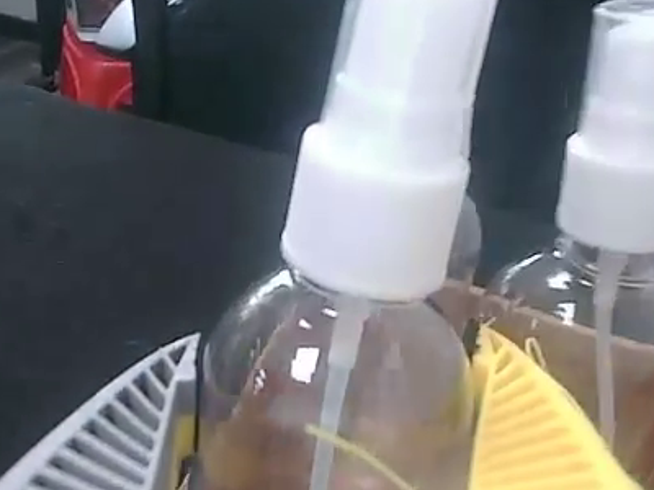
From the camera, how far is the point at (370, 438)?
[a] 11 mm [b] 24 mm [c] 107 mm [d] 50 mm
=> [c] 107 mm
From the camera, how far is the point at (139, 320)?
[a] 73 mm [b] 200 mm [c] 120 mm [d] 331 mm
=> [d] 331 mm
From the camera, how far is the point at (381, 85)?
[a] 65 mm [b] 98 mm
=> [b] 98 mm
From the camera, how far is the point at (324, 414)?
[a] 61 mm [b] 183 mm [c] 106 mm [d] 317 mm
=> [c] 106 mm
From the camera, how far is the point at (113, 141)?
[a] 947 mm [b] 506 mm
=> [b] 506 mm
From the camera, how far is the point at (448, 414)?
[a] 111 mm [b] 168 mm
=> [a] 111 mm
